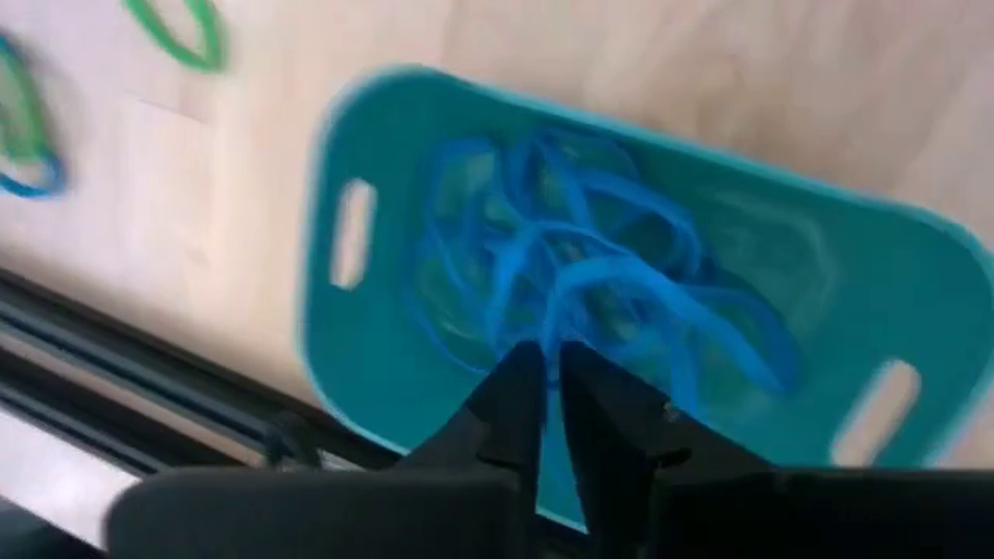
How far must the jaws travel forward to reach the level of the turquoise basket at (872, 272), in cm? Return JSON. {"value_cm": 3.1}
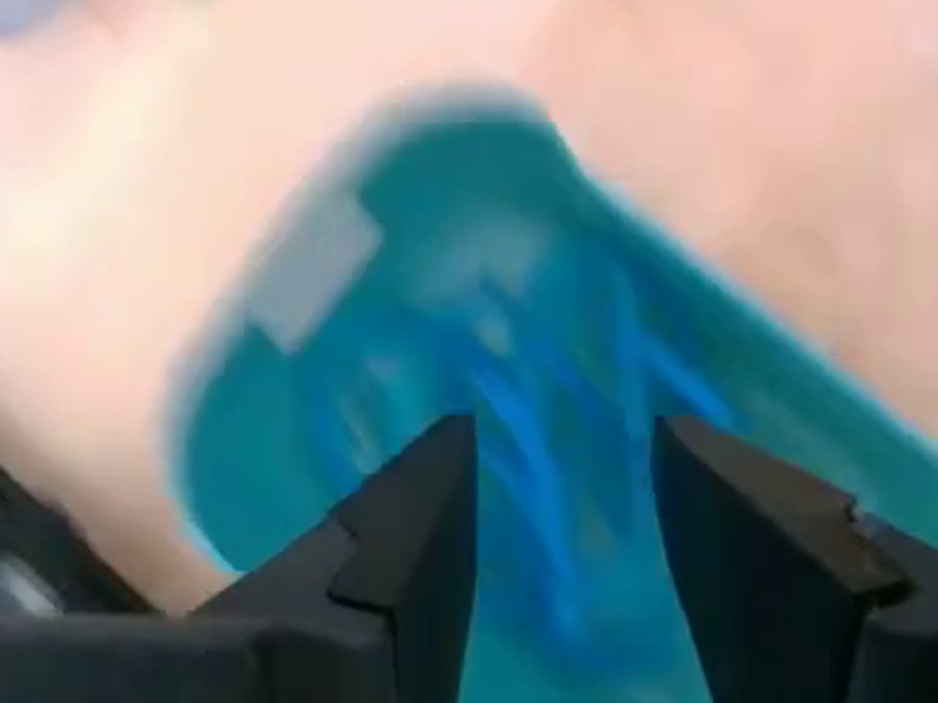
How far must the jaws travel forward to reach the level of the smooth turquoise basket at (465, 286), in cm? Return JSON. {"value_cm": 7.9}
